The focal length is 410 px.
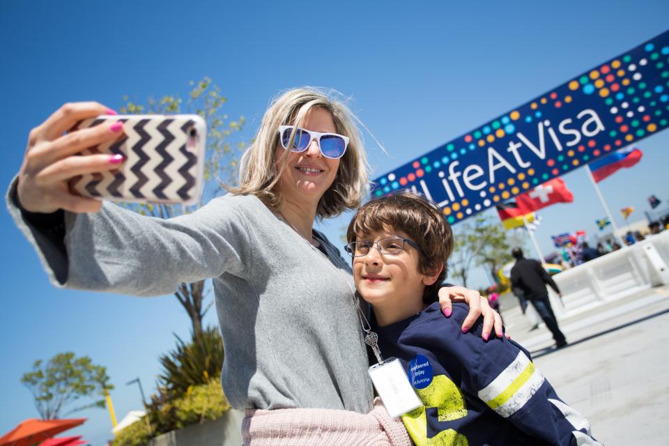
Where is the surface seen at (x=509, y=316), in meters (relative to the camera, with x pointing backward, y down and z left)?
(-19.56, 4.49, -8.42)

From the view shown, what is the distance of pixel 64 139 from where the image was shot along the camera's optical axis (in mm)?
732

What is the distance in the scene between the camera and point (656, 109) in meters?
6.82

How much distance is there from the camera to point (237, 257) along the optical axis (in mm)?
1273

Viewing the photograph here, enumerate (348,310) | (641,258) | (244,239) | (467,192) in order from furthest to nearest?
(641,258) > (467,192) > (348,310) > (244,239)

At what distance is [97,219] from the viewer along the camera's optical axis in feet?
2.68

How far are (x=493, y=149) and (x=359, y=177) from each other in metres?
5.72

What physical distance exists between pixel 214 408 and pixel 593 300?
10345mm

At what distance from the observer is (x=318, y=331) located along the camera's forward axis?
1.41m

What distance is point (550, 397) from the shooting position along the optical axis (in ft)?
5.24

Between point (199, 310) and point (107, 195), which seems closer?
point (107, 195)

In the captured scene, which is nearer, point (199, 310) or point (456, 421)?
point (456, 421)

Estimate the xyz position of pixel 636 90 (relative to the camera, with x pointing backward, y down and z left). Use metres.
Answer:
(-6.85, -2.23, -5.11)

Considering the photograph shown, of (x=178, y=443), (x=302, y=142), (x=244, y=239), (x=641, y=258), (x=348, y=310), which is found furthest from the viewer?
(x=641, y=258)

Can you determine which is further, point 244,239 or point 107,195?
point 244,239

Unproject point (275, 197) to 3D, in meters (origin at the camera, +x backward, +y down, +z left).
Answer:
(-1.72, -0.11, 0.25)

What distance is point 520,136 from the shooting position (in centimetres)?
727

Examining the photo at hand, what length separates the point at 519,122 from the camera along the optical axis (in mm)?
7281

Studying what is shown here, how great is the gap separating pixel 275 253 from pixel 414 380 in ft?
2.51

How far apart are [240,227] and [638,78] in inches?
320

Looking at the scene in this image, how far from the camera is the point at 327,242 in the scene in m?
2.12

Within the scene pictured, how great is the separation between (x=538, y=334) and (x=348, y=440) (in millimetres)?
10179

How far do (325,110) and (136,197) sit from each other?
1.47 m
